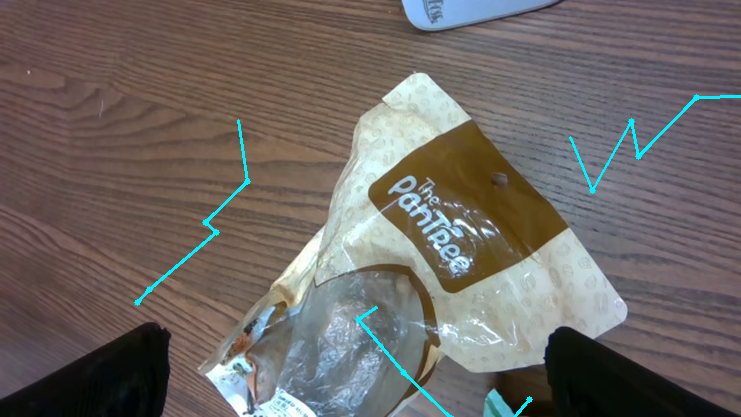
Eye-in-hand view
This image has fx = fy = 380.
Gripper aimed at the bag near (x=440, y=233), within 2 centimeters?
no
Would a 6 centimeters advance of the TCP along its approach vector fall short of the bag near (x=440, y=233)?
yes
